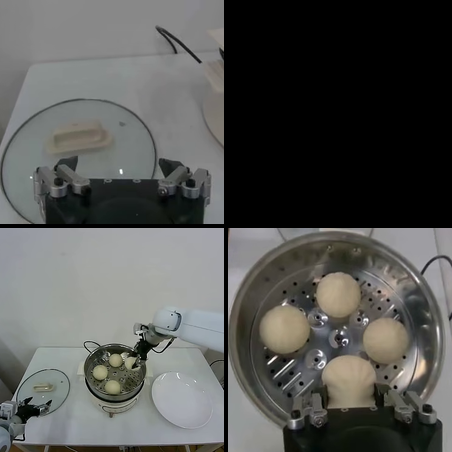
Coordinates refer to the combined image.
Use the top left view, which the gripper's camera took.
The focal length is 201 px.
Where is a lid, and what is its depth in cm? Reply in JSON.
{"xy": [76, 143], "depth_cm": 33.8}
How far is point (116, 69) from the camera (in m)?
0.570
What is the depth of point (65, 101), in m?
0.458
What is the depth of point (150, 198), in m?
0.141
